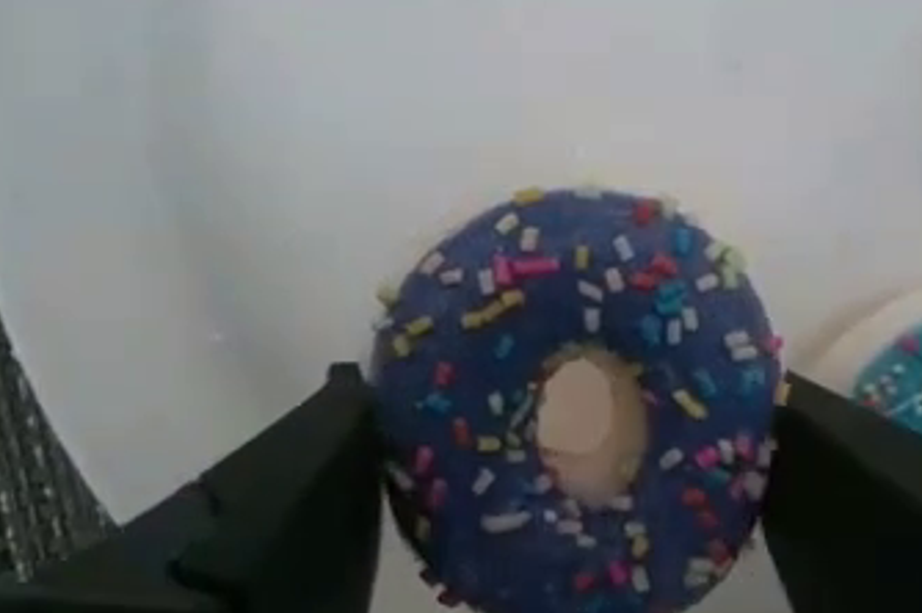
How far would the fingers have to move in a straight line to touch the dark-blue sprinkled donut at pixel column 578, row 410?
0.016 m
